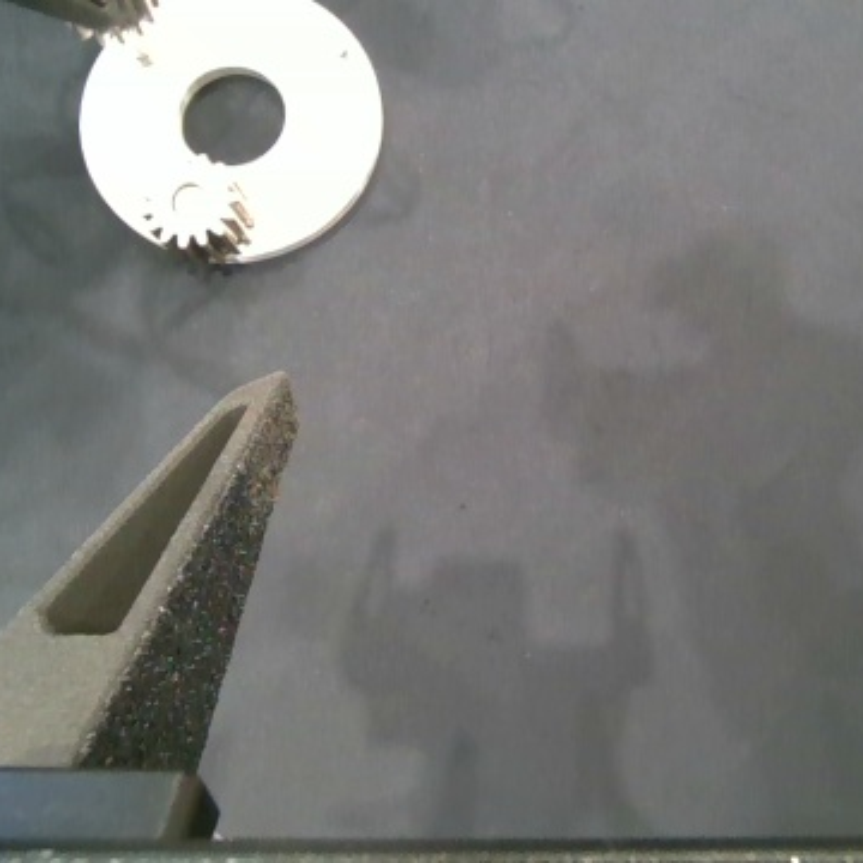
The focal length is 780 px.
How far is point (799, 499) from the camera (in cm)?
35.7
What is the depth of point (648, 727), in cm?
34.0
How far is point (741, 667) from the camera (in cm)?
34.6
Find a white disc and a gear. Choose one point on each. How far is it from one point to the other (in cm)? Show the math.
White disc: at (281, 39), depth ≈ 36.5 cm
Gear: at (195, 214), depth ≈ 34.4 cm
Difference across the image ≈ 9.4 cm
Depth difference = 36.5 - 34.4 = 2.1 cm
Distance = √(difference across the image² + depth difference²) = √(9.4² + 2.1²) = 9.6 cm
